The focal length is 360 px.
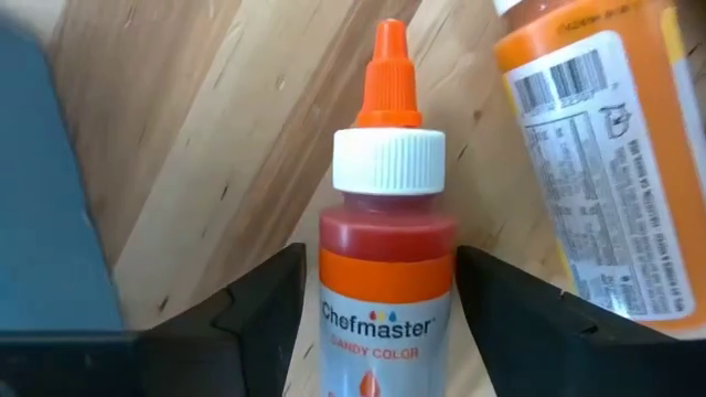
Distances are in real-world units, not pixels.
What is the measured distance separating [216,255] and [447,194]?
0.074 m

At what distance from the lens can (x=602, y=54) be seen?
0.070m

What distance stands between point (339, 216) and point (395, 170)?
17mm

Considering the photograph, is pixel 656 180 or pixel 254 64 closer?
pixel 656 180

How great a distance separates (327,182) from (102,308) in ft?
0.268

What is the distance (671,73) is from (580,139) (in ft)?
0.064

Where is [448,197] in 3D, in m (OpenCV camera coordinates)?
(0.028, -0.001, 0.108)

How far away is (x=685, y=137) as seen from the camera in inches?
2.82

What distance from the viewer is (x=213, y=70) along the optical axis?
4.04 inches

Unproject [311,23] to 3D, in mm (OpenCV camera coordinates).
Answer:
(-12, -50, 100)

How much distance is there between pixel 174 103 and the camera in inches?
4.10

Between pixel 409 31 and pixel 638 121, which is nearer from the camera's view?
pixel 638 121

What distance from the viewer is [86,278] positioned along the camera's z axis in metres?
0.109

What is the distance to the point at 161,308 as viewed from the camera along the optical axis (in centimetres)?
11.5

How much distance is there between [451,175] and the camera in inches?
4.22

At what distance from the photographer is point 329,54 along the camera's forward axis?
4.00 inches
